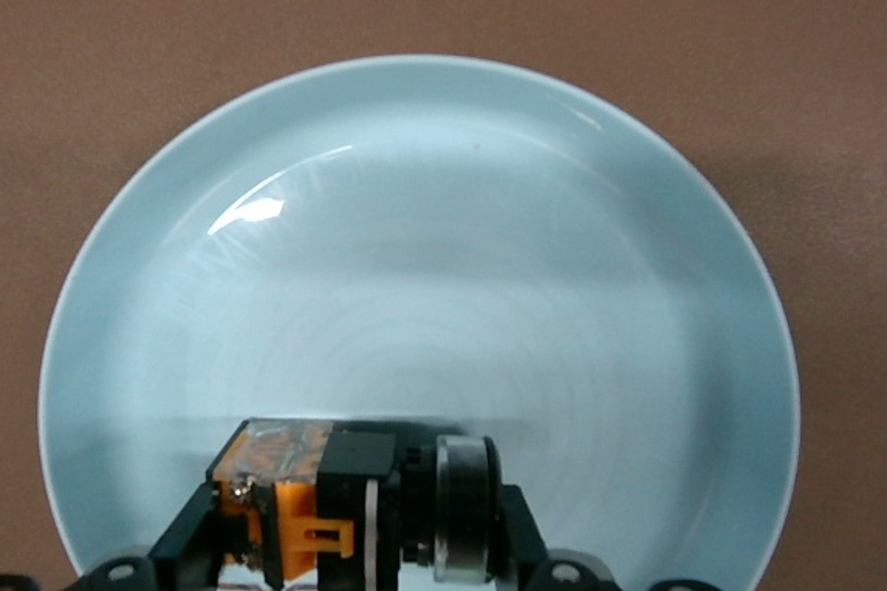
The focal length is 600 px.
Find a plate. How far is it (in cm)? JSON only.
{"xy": [451, 239], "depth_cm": 15.2}
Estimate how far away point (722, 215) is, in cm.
13.6
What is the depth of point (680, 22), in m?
0.149
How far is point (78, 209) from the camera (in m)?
0.159
